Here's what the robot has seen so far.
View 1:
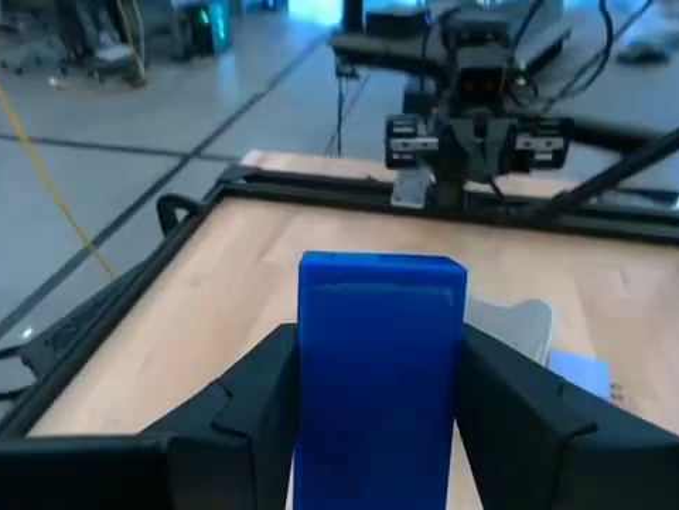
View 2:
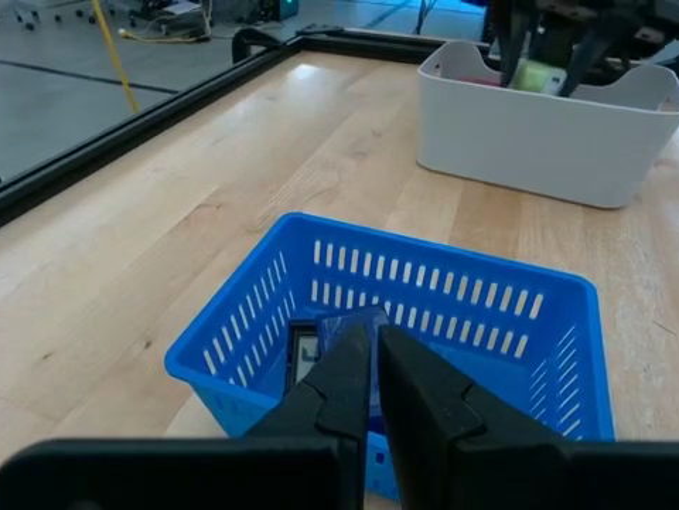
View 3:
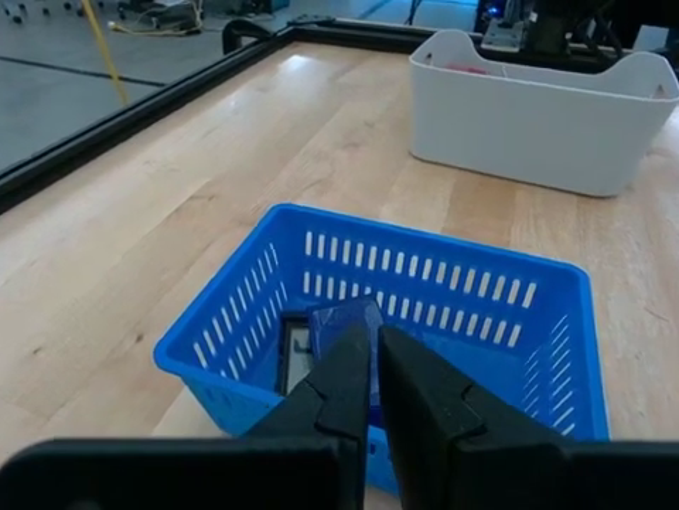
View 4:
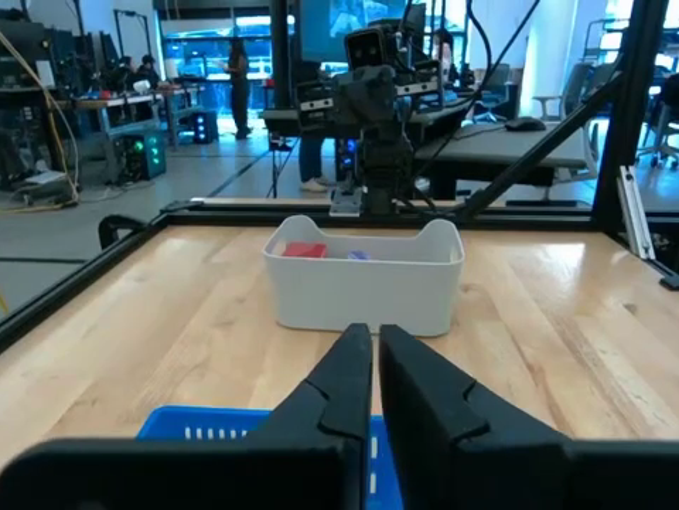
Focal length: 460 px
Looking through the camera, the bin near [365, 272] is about 430 mm away.
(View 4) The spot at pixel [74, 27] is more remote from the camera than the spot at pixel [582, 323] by 3423 mm.
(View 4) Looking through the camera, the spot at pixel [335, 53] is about 1168 mm away.
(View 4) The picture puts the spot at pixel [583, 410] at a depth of 366 mm.
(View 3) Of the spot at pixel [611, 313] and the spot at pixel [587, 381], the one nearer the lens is the spot at pixel [587, 381].
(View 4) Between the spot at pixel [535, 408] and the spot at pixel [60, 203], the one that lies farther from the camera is the spot at pixel [60, 203].
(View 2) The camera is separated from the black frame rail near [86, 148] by 404 mm.
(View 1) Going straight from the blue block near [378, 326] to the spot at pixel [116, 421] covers 439 mm.
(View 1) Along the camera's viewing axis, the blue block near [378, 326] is 93 mm out.
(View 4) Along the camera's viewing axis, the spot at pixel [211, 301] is 540 mm out.
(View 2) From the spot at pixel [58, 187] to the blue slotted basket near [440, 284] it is 327 mm.
